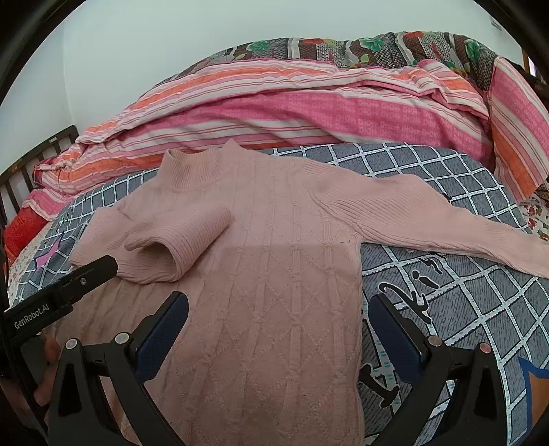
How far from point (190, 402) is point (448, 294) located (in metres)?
0.180

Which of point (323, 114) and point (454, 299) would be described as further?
point (323, 114)

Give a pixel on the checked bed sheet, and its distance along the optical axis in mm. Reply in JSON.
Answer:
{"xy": [446, 274], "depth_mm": 127}

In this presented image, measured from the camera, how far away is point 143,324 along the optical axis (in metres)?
0.071

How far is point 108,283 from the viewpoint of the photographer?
162 mm

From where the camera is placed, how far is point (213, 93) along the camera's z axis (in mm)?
304

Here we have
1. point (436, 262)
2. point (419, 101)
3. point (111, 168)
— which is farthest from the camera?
point (111, 168)

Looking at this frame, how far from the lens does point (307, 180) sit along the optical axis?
0.853 ft

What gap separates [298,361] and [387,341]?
46mm

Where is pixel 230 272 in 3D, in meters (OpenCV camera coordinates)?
(-0.038, 0.030, 0.163)

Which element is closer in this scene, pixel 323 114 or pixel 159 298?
pixel 159 298

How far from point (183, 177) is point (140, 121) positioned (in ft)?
0.698

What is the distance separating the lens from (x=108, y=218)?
261 mm

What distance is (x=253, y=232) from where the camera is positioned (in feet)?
0.661

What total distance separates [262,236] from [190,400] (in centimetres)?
14.9

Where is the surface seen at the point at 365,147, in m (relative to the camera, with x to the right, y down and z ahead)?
(0.131, -0.131, 0.281)

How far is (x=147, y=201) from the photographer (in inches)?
11.66

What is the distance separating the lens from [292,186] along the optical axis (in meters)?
0.257
